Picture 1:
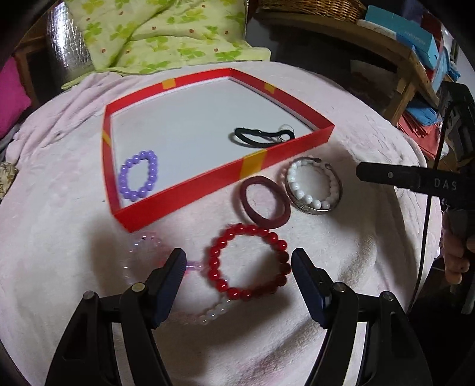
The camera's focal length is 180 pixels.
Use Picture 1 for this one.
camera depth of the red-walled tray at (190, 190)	5.6 inches.
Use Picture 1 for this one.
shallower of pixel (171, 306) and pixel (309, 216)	Pixel (171, 306).
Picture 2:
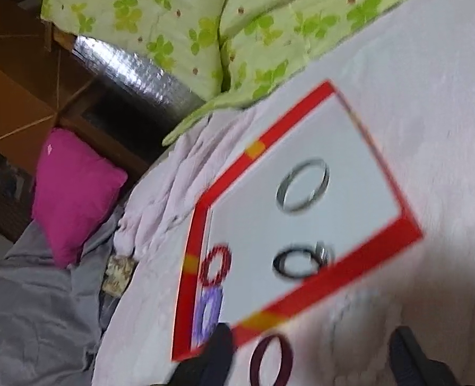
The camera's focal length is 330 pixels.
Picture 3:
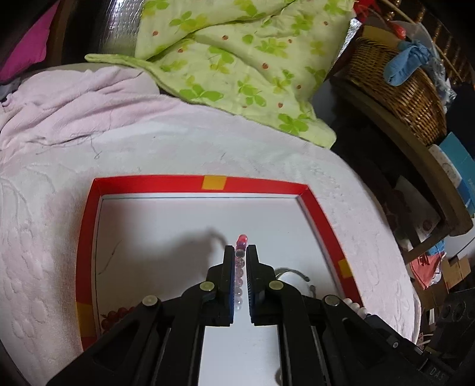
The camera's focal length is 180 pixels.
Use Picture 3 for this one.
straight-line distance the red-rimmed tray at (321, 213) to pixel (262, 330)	6.5 inches.
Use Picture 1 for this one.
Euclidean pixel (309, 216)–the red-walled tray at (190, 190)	4.2 inches.
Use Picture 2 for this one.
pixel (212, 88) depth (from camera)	37.3 inches.
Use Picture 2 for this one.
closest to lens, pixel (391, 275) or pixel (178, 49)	Pixel (391, 275).
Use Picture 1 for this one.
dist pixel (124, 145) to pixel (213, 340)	9.3 inches.
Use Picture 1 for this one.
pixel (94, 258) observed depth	4.8 inches.
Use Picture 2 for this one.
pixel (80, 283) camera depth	32.5 inches.
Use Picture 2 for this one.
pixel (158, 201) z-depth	28.6 inches.
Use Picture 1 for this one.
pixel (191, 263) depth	5.1 inches.
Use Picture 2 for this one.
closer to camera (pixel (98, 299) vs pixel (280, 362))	Pixel (280, 362).
